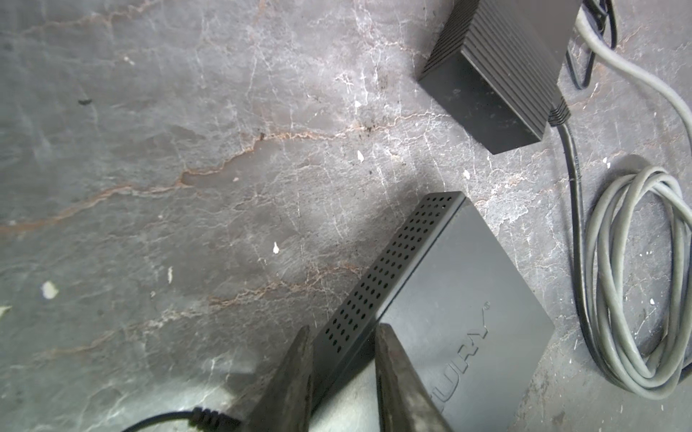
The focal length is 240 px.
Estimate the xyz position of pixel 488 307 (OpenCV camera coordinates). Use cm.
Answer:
(6.8, 4.6, 11.5)

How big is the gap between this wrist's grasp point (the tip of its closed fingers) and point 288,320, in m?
0.028

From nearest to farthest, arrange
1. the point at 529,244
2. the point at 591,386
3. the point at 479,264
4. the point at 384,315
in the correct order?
the point at 384,315, the point at 479,264, the point at 529,244, the point at 591,386

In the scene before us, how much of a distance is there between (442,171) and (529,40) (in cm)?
7.5

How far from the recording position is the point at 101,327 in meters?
0.085

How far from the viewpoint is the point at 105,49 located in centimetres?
8.6

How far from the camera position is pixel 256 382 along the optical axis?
0.103m

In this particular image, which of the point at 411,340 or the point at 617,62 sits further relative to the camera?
the point at 617,62

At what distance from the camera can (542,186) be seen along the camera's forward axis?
0.579 feet

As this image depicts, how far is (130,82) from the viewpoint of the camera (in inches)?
3.48

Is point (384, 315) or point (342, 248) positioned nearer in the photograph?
point (384, 315)

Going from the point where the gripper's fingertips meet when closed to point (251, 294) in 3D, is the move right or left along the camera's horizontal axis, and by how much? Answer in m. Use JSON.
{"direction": "left", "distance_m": 0.039}

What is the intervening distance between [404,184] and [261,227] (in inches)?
2.99

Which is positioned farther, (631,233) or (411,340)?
(631,233)

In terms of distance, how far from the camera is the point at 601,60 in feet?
0.687

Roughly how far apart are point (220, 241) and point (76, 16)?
0.285 ft

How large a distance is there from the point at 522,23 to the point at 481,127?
0.050 m

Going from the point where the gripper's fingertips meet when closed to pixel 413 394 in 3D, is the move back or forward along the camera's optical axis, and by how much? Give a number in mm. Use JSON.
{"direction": "back", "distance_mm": 35}

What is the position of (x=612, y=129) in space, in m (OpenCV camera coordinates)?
(0.239, -0.062, 0.215)

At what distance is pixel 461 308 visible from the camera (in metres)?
0.106

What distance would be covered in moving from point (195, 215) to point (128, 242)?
2.3cm

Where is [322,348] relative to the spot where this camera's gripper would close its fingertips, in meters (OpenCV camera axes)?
(-0.008, 0.004, 0.005)

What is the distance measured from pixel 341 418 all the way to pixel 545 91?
17.3 centimetres

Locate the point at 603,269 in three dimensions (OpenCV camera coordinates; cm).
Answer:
(19.3, 4.5, 18.0)

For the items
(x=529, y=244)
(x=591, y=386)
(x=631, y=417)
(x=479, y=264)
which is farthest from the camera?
(x=631, y=417)

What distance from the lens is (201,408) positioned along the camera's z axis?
0.314ft

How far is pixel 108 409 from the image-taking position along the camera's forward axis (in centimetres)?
8.5
